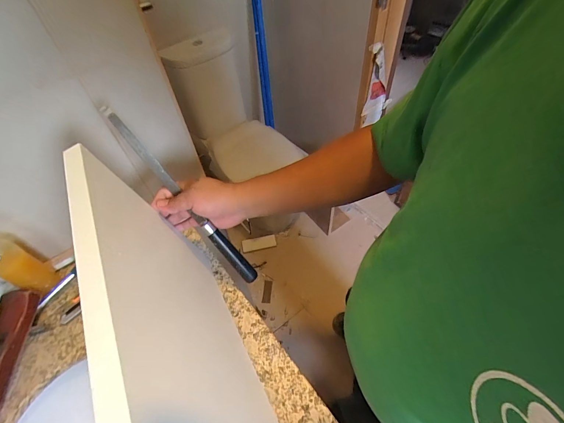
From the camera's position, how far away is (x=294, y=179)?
1.397 ft

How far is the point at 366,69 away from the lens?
3.594ft

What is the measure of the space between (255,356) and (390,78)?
1212 mm

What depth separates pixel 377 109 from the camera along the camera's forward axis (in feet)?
4.304

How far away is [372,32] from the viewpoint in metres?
1.021

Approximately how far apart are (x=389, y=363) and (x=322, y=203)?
229 millimetres

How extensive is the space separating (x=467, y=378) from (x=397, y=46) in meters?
1.249

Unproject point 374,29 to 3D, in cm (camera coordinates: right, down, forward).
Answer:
(31.9, -62.5, 101.4)

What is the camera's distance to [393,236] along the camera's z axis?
0.286 m

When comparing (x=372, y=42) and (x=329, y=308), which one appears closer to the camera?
(x=372, y=42)

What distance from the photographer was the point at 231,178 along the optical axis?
4.709ft

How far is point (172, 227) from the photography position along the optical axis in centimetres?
47.6

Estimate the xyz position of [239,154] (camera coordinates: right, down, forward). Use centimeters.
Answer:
(-20.3, -27.2, 140.6)

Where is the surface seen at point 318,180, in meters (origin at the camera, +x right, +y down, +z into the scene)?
(0.053, -0.045, 0.422)

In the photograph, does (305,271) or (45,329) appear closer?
(45,329)

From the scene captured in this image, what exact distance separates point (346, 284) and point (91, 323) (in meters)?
1.380

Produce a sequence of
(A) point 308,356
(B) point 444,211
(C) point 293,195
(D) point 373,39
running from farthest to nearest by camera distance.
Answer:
(A) point 308,356 → (D) point 373,39 → (C) point 293,195 → (B) point 444,211

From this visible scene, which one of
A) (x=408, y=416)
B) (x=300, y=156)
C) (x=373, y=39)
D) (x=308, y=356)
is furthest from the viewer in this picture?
(x=300, y=156)

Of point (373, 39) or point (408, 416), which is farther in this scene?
point (373, 39)

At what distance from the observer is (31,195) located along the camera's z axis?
0.504 meters

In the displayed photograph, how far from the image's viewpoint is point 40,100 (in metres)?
0.443

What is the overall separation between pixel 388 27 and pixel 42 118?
1.068 meters

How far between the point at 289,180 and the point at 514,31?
285 millimetres
